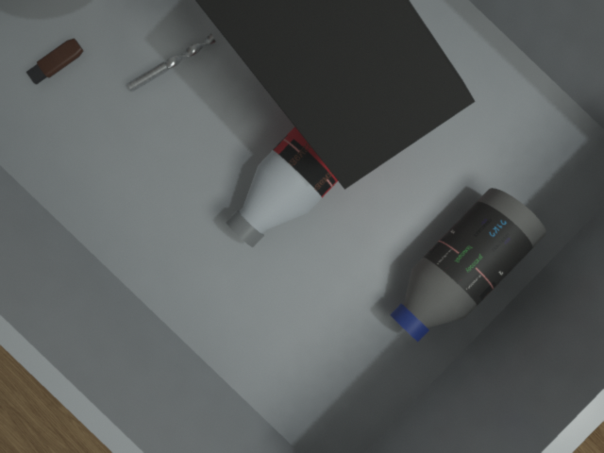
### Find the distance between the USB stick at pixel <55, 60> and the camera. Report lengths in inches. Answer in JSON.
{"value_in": 16.7}

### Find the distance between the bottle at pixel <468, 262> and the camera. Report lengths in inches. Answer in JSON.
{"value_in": 14.8}

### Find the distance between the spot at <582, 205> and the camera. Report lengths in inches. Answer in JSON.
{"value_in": 16.9}

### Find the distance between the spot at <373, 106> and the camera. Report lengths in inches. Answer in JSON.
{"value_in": 11.8}

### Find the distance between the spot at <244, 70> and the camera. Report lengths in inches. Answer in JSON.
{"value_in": 17.0}

